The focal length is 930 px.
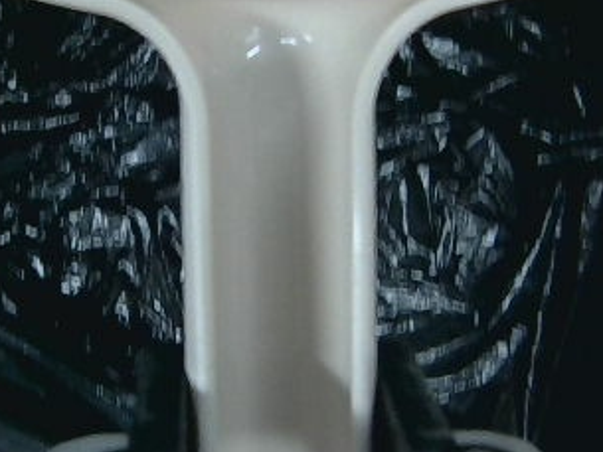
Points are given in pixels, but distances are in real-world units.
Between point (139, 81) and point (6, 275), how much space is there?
0.085 m

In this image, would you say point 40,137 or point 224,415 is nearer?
point 224,415

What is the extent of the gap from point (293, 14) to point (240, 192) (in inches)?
1.19

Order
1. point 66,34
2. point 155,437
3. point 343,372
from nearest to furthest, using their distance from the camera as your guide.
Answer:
point 155,437, point 343,372, point 66,34

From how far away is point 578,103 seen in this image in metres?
0.323

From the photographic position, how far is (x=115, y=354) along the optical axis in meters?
0.338

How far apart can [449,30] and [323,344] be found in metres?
0.204

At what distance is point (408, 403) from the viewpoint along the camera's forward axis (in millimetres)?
136

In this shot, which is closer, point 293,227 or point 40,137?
point 293,227

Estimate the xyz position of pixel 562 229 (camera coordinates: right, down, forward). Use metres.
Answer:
(0.090, 0.001, 0.333)

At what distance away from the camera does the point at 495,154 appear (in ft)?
1.079

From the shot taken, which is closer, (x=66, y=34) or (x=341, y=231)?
(x=341, y=231)

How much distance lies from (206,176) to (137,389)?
1.31 inches

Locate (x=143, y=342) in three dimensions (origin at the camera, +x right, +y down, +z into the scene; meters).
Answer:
(-0.058, 0.043, 0.338)

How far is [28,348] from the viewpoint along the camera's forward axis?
33.5 centimetres

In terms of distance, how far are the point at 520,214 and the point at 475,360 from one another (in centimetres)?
5.7

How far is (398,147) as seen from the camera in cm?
33.2

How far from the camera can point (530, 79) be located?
1.060ft

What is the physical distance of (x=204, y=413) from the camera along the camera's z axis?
0.456 feet

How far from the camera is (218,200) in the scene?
14.2 centimetres

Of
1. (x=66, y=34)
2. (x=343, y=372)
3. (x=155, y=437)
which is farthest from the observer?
(x=66, y=34)

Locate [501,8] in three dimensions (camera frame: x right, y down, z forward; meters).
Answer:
(0.068, -0.075, 0.321)

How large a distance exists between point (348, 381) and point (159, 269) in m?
0.200
